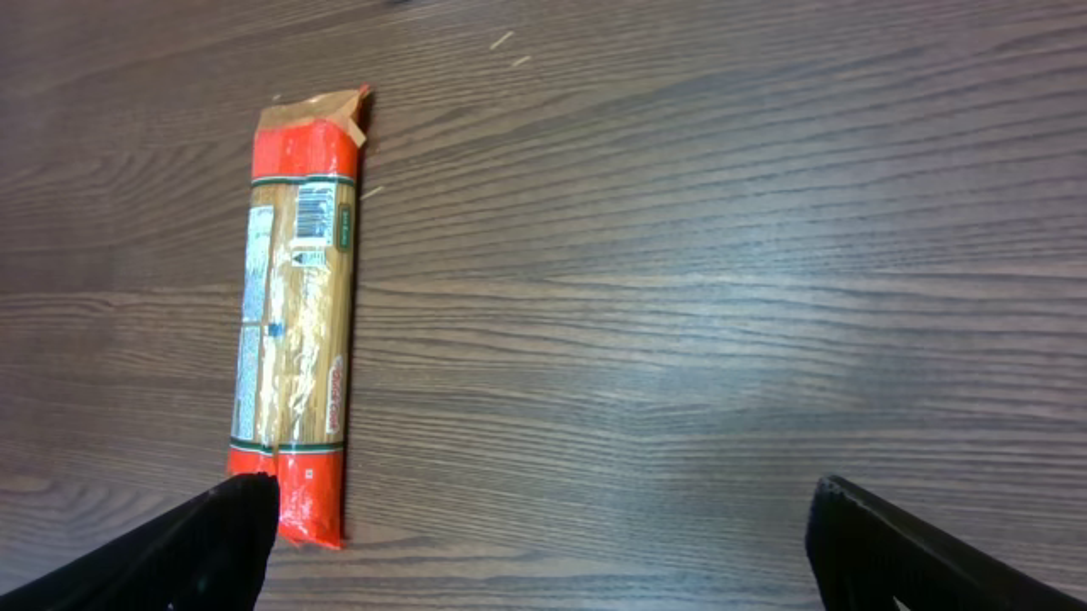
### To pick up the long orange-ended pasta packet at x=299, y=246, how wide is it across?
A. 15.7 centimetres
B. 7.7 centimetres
B. 7.7 centimetres

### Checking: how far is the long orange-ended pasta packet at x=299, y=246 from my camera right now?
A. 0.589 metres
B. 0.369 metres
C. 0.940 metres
B. 0.369 metres

